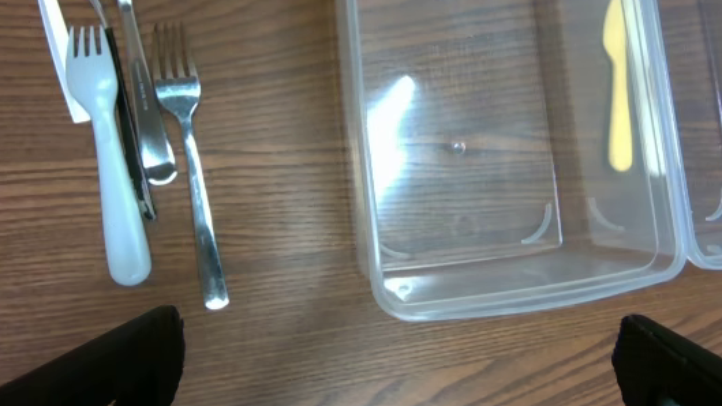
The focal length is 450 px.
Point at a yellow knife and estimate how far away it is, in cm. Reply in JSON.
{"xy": [613, 26], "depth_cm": 29.2}
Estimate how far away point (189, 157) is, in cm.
27.5
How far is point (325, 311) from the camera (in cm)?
28.7
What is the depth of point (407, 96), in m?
0.322
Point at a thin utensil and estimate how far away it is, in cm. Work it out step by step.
Location: (92, 79)
Edge pixels: (81, 28), (133, 285)
Size in the image = sqrt((133 - 81)^2 + (285 - 28)^2) = 262 px
Physical size ≈ 15.7 cm
Depth = focal length * physical size / size in the image = 450 * 15.7 / 262 = 27.0 cm
